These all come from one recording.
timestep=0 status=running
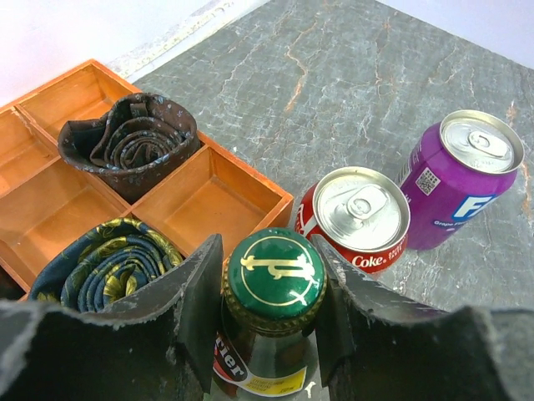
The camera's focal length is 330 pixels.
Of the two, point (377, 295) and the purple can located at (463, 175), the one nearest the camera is point (377, 295).
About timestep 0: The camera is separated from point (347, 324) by 8.1 cm.
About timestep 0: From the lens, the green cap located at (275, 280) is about 9.0 cm away.
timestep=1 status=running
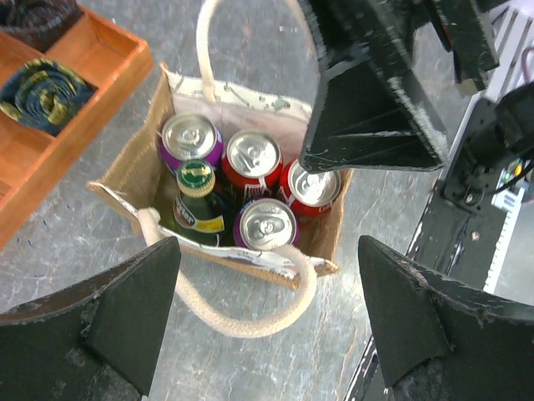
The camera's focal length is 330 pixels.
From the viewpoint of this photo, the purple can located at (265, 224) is 30.6 cm away.
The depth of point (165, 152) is 32.1 cm.
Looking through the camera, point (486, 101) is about 52.6 cm away.
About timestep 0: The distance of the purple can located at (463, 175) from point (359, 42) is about 32.2 cm.
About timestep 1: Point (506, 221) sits 47.0 cm from the camera.
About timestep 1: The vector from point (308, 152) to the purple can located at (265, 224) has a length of 14.4 cm.
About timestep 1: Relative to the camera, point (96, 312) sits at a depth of 7.9 cm.
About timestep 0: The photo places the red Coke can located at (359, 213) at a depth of 17.7 cm.
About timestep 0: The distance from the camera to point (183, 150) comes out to 25.2 cm.
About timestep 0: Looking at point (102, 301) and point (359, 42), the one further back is point (359, 42).
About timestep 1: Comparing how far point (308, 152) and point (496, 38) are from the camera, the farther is point (496, 38).
